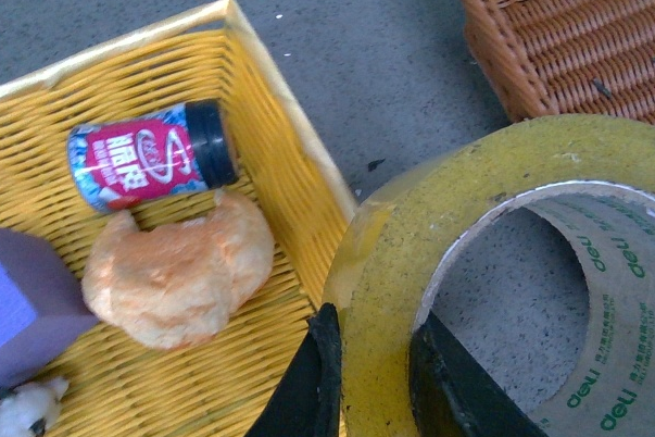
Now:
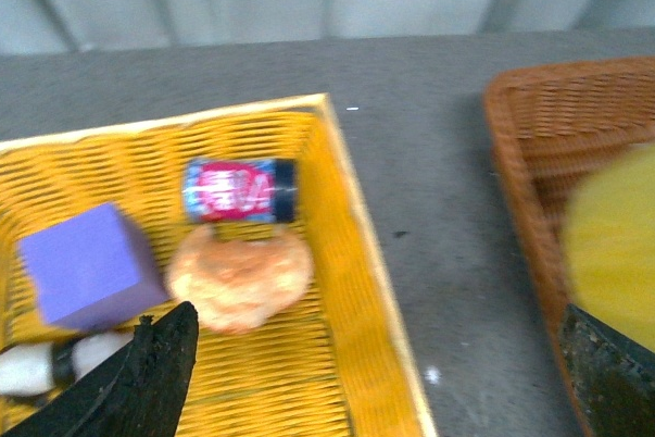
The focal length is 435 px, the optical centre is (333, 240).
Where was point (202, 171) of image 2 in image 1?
[88, 143]
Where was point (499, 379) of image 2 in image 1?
[527, 312]
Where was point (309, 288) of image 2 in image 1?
[276, 260]
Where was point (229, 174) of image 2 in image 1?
[128, 139]
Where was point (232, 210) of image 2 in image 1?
[148, 186]
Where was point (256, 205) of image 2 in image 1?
[179, 172]
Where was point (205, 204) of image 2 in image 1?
[109, 187]
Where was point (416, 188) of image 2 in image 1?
[381, 102]
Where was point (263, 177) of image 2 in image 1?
[175, 133]
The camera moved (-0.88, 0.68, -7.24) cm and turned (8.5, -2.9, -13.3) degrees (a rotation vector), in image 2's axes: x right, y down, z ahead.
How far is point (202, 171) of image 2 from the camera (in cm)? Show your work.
In image 1: (88, 143)
Lens distortion: small
Corrected for the turn = (88, 143) rotated by (-8.5, 2.9, 13.3) degrees = (143, 162)
Disparity in x = 143 - 202 = -59 px
Pixels from centre = 143 - 333 = -190 px
Depth = (focal length × move right - pixels from centre × move ahead) / disparity = (435 × (-0.88) - (-190) × (-7.24)) / (-59) = (-382.8 - 1375.6) / (-59) = -1758.4 / (-59) = 29.8 cm
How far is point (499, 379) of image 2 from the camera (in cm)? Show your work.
In image 1: (527, 312)
Lens distortion: small
Corrected for the turn = (527, 312) rotated by (-8.5, 2.9, 13.3) degrees = (532, 432)
Disparity in y = 432 - 379 = 53 px
Pixels from centre = 432 - 240 = 192 px
Depth = (focal length × move down - pixels from centre × move ahead) / disparity = (435 × 0.68 - 192 × (-7.24)) / 53 = (295.8 - (-1390.08)) / 53 = 1685.88 / 53 = 31.8 cm
